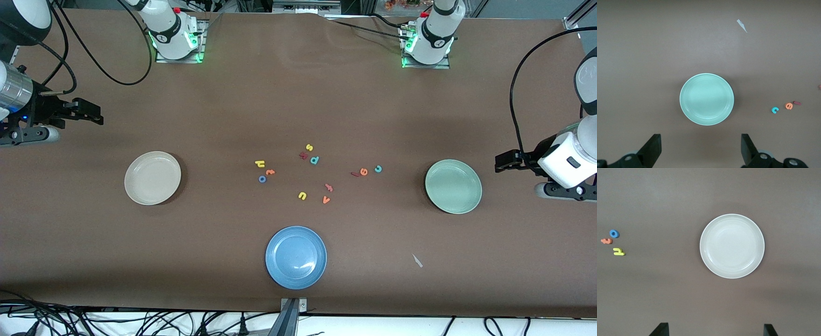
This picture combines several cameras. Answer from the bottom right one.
Q: What's the approach distance from the fingertips to the beige plate at pixel (731, 245), in cm?
A: approx. 36.1 cm
Q: How much left-right adjustment before the fingers are lined up with the beige plate at pixel (731, 245), in cm?
A: right by 2.5 cm
Q: From the wrist camera's point of view, how high or low is the beige plate at pixel (731, 245) relative to the gripper's aim, in cm?
A: up by 9.1 cm
